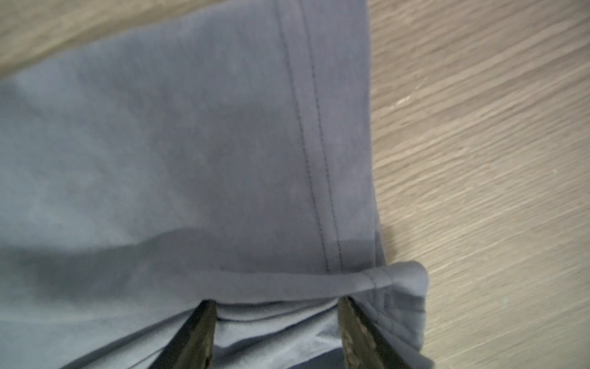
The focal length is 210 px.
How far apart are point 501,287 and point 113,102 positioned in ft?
0.658

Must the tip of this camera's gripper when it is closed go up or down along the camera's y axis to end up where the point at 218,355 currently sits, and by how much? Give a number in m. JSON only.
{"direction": "down", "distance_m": 0.033}

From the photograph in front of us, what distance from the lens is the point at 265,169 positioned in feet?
0.264

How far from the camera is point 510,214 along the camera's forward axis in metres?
0.100

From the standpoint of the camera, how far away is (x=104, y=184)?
0.076 metres

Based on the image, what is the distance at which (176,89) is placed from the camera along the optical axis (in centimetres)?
7.0

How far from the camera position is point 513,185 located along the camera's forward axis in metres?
0.096

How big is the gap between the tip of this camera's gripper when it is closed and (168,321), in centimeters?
5.5

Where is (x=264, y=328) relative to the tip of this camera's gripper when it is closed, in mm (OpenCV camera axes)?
(-9, 15, 7)

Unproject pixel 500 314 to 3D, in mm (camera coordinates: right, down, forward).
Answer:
(127, 71, 121)

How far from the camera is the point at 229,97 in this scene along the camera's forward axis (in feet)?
0.237

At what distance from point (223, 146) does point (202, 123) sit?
0.010 meters

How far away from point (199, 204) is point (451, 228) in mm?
116

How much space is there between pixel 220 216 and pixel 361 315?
0.210ft

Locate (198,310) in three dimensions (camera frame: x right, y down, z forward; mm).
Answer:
(-32, 44, 78)

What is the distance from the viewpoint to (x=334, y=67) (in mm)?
72

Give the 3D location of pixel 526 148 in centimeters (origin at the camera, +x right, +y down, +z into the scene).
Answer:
(10.7, -1.5, 9.1)

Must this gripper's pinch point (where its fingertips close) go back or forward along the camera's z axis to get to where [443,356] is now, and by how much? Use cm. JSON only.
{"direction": "forward", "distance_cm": 3.3}

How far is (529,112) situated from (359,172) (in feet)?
0.247

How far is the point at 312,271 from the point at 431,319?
82mm

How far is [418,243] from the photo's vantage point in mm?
100

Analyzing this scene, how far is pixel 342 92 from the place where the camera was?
0.245ft

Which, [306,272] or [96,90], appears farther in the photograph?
[306,272]

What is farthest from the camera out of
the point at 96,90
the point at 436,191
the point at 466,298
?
the point at 466,298

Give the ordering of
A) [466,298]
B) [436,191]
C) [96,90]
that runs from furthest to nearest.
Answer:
[466,298] > [436,191] > [96,90]

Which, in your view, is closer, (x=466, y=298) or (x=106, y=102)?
(x=106, y=102)
